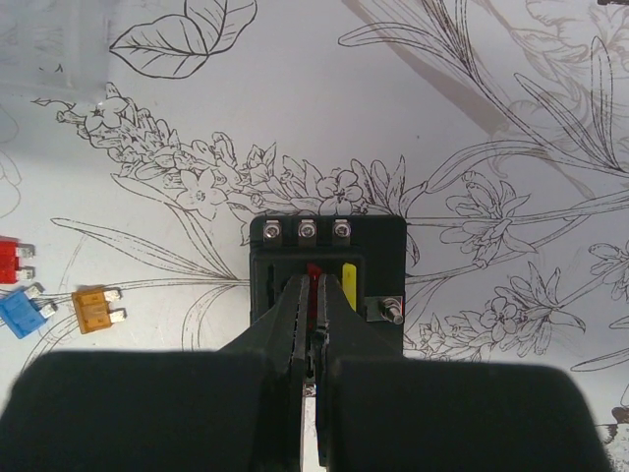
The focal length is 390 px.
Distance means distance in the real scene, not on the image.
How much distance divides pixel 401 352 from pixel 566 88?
0.146 metres

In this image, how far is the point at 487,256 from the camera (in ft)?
0.610

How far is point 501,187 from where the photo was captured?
0.182 m

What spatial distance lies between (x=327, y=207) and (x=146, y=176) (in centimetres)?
8.0

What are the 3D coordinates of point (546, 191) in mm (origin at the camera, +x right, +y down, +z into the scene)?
(110, -23, 184)

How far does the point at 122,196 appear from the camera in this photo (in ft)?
0.549

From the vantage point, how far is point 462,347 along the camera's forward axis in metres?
0.191

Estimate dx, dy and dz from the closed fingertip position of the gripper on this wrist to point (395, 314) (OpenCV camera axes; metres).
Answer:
(0.040, 0.016, 0.023)

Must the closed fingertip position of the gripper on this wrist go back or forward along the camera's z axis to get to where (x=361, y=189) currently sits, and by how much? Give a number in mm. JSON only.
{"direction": "forward", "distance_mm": 27}

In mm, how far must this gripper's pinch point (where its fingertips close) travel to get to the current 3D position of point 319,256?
17

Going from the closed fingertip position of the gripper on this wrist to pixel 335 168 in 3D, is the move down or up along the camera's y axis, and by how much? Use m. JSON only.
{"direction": "up", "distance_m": 0.049}

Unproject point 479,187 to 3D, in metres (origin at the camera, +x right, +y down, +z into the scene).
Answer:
(0.076, -0.024, 0.181)

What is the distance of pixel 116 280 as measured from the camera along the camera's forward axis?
0.172 metres

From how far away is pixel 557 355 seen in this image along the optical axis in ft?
0.644

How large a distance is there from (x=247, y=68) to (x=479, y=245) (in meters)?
0.133

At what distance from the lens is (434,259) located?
0.184 m

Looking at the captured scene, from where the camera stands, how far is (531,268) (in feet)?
0.619

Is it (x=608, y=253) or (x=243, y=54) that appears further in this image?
(x=608, y=253)

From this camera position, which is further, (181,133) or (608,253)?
(608,253)

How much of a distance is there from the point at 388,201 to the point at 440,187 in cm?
2.5

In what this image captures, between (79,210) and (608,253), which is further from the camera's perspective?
(608,253)

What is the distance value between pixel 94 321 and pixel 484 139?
19.5 centimetres

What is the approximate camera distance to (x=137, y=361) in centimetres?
3.4

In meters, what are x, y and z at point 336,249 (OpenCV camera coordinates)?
(0.008, 0.005, 0.166)
